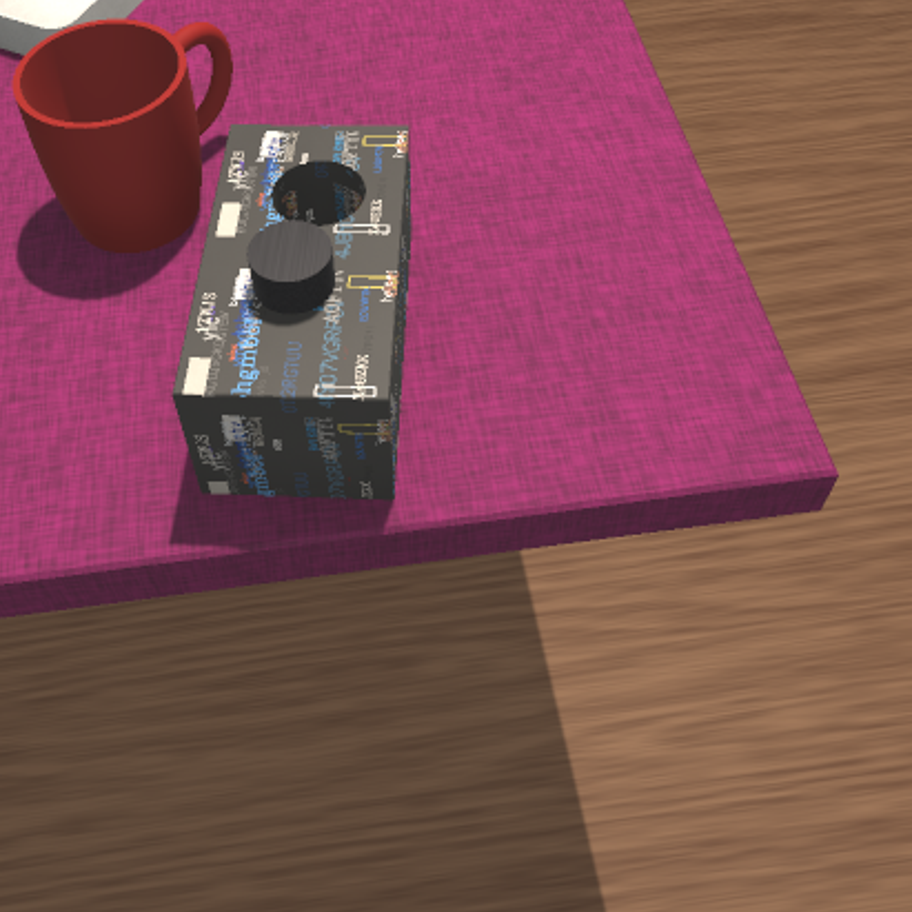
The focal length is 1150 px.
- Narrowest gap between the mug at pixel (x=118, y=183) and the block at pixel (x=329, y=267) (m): 0.022
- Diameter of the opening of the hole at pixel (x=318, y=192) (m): 0.038
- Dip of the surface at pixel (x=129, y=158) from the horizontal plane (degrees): 89
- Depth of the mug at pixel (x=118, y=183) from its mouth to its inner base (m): 0.072
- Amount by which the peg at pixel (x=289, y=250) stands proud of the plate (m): 0.017
